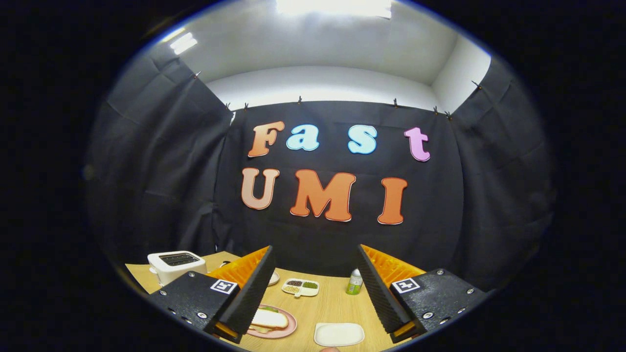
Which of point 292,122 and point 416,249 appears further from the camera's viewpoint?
point 292,122

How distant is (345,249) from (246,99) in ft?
9.49

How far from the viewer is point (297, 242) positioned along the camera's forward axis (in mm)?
890

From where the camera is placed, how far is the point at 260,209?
1008 mm

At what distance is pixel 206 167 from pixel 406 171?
1462 mm

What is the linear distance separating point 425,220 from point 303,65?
3.44 m

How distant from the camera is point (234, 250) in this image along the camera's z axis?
102.7 cm

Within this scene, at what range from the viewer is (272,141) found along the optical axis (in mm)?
1138

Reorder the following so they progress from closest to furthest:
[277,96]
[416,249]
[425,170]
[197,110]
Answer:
[416,249]
[425,170]
[197,110]
[277,96]

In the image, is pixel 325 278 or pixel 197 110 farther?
pixel 197 110

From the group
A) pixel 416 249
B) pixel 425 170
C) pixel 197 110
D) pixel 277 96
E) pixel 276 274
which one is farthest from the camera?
pixel 277 96

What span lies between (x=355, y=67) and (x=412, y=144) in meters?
2.59

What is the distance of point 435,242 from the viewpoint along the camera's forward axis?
706 millimetres

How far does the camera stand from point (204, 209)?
100.3 centimetres

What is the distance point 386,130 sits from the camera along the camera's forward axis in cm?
98.2

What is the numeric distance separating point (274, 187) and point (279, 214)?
20.6cm

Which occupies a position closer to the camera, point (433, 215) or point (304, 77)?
point (433, 215)

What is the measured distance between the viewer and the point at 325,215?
892 millimetres

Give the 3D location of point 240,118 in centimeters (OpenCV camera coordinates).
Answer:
(-76.6, -73.5, 134.7)

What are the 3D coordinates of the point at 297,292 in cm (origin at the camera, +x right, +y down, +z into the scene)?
(-8.2, 51.3, 50.3)

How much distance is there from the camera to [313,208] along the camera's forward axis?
0.92 m

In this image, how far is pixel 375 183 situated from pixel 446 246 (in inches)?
26.97

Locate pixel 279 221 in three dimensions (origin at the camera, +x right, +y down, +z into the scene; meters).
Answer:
(-0.238, 0.277, 0.952)
